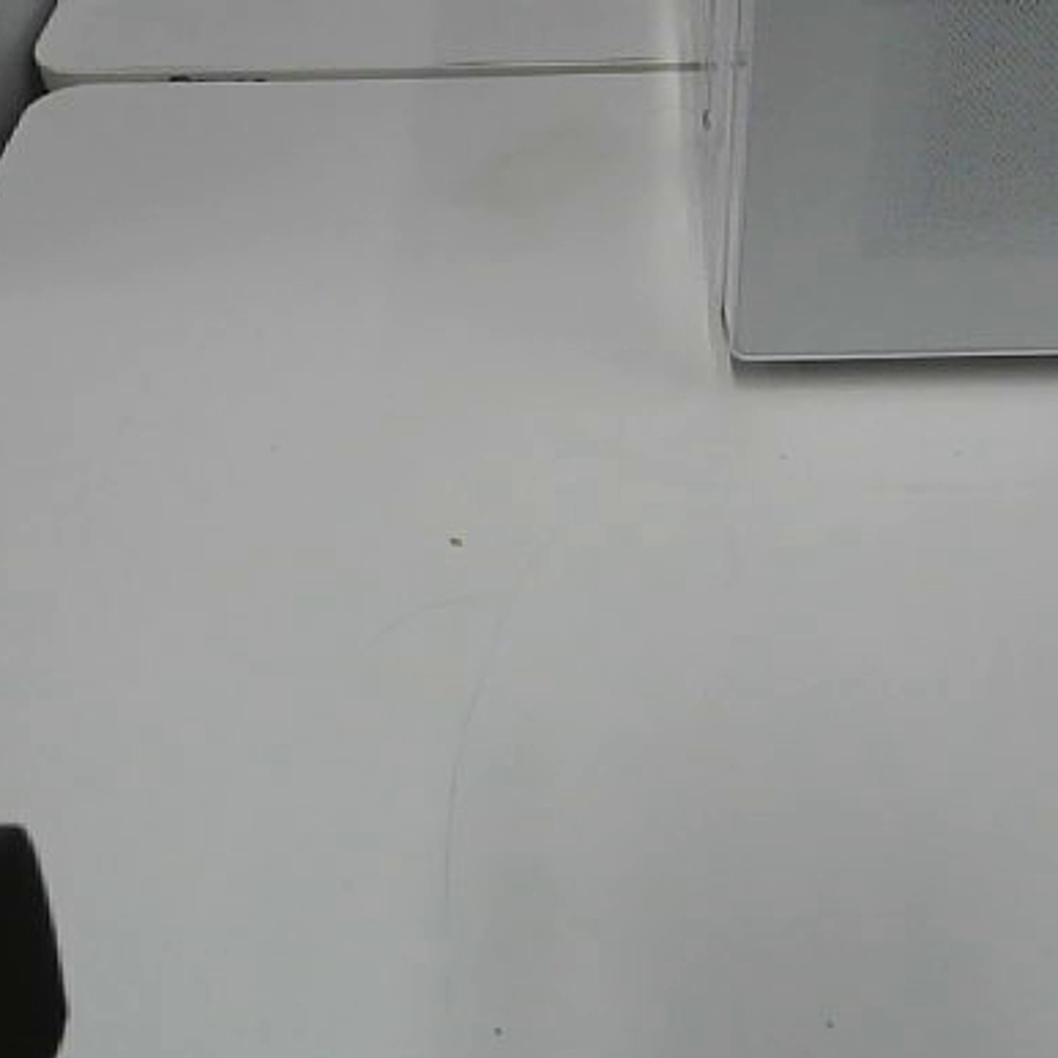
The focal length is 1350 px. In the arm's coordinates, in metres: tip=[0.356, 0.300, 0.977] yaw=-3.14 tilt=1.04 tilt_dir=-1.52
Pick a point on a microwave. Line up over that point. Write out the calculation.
Microwave: at (941, 176)
Going straight down, the gripper lands: below the picture
Offset right in the picture ≈ 0.111 m
Offset up in the picture ≈ 0.355 m
Picture right, in the arm's axes = (cos(yaw), sin(yaw)) = (cos(-3.14), sin(-3.14)) = (-1.000, -0.002)
Picture up, in the arm's axes = (-sin(yaw), cos(yaw)) = (0.002, -1.000)
Move = offset right * picture right + offset up * picture up = 0.111 * (-1.000, -0.002) + 0.355 * (0.002, -1.000) = (-0.110, -0.355) m
Target = tip + move = (0.356, 0.300) + (-0.110, -0.355) = (0.246, -0.055) m
Distance to move = sqrt((-0.110)^2 + (-0.355)^2) = 0.372 m
Lined up before the move (within 0.02 m)? 0.372 >= 0.02, so no
